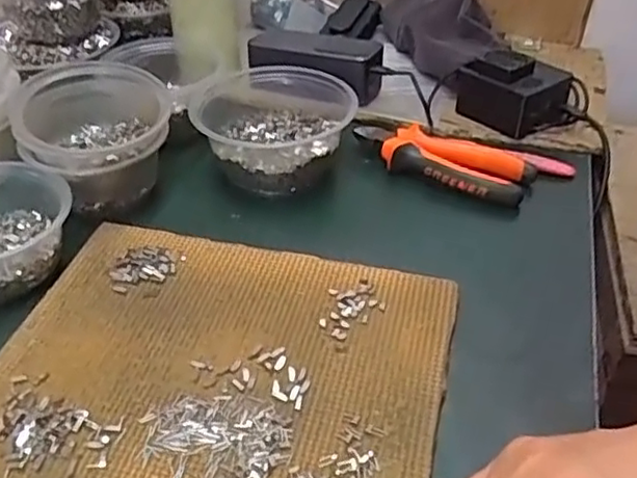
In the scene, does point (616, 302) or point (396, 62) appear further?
point (396, 62)

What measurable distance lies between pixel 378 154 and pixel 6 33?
0.386m

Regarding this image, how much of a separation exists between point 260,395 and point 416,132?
0.964 feet

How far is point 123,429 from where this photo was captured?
36.6 cm

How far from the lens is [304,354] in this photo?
0.411 metres

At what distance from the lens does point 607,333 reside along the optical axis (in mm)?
510

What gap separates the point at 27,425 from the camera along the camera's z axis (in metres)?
0.366

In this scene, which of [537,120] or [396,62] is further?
[396,62]

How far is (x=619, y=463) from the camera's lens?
24.9 centimetres

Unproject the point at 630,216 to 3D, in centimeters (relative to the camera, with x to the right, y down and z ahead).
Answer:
(25.3, -1.8, 56.0)

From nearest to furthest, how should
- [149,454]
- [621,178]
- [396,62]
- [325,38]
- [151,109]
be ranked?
1. [149,454]
2. [151,109]
3. [621,178]
4. [325,38]
5. [396,62]

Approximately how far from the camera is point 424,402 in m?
0.384

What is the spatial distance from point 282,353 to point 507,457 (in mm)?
169

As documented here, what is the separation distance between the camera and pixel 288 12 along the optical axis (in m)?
0.789

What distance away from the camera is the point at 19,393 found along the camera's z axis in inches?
15.10

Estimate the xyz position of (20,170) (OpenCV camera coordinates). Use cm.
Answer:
(-21.8, -5.0, 48.3)

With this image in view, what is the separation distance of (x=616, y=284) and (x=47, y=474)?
414 millimetres

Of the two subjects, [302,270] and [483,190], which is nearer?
[302,270]

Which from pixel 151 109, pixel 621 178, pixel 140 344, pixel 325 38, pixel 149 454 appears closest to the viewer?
pixel 149 454

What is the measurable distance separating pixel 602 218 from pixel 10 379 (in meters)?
0.472

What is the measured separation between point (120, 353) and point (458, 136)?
364 millimetres

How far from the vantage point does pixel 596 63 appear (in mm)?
712

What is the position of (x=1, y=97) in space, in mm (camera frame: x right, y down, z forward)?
(-264, -118, 552)
